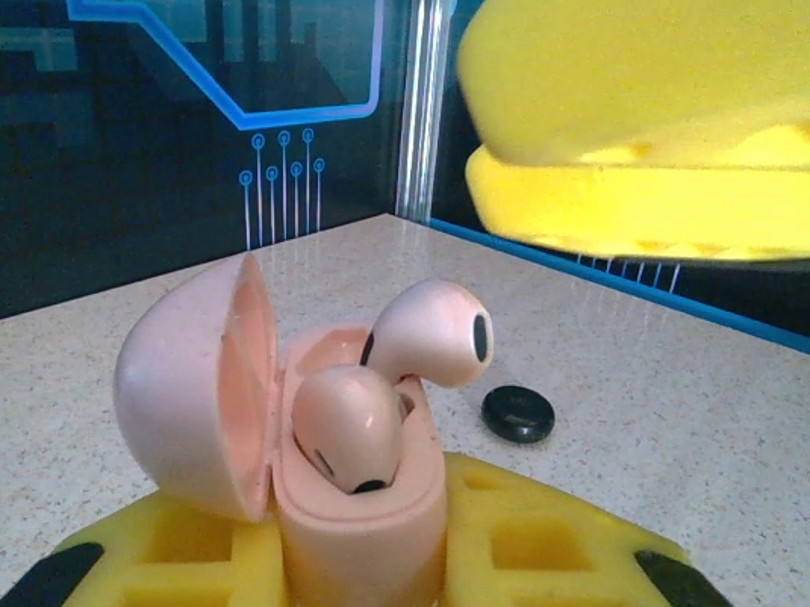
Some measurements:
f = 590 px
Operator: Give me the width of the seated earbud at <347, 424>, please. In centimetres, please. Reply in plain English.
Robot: I'd put it at 1.3 cm.
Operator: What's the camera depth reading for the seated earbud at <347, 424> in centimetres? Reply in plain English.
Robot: Estimated at 6.5 cm.
